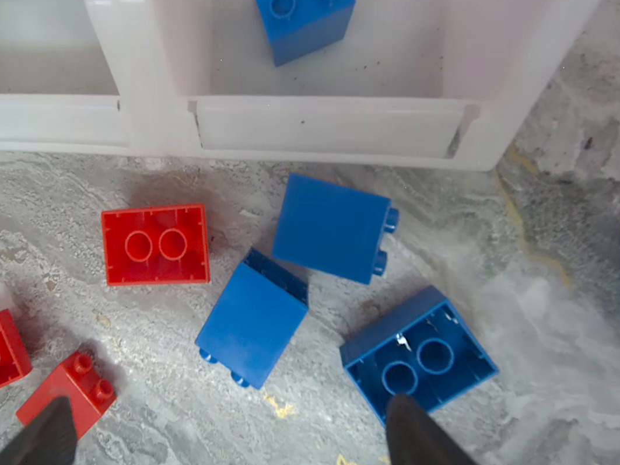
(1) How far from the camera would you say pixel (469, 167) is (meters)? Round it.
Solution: ~0.15 m.
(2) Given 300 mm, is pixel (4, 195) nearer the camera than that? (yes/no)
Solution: Yes.
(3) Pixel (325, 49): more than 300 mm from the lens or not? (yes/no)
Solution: No.
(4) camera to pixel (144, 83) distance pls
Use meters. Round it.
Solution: ~0.12 m.
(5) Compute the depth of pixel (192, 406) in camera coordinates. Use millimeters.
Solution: ~197 mm.
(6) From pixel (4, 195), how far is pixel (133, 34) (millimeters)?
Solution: ~140 mm.
